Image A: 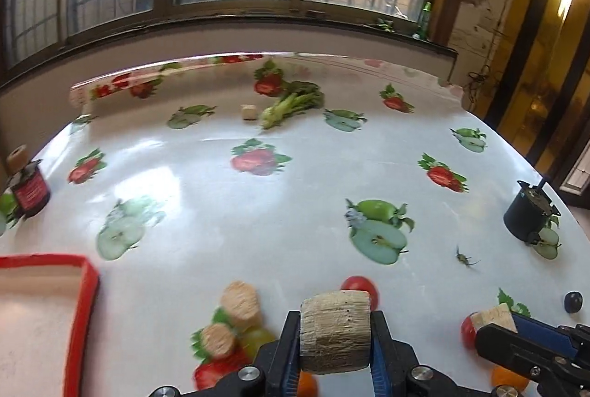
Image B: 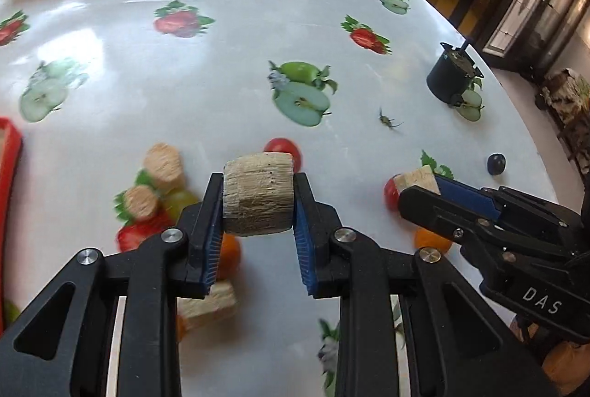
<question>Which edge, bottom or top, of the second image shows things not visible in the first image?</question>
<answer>bottom</answer>
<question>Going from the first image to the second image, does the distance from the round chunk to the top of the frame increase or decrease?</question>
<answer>decrease</answer>
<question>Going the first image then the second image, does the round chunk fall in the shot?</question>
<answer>no</answer>
